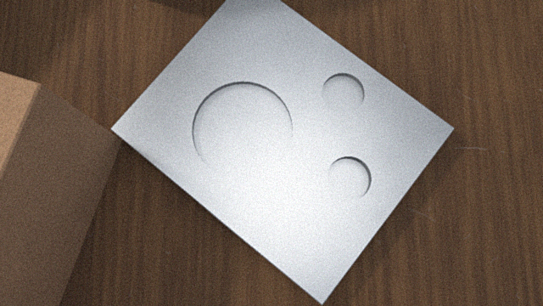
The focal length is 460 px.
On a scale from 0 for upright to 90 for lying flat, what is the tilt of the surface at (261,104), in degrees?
90
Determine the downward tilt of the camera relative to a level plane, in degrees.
79
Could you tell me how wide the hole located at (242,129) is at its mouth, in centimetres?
5.4
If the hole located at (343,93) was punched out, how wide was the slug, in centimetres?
2.3
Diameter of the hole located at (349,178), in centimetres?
2.3
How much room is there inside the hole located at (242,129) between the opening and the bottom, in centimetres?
0.4
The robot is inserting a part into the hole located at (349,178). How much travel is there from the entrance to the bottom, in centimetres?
0.7
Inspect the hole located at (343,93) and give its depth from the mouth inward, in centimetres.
0.5
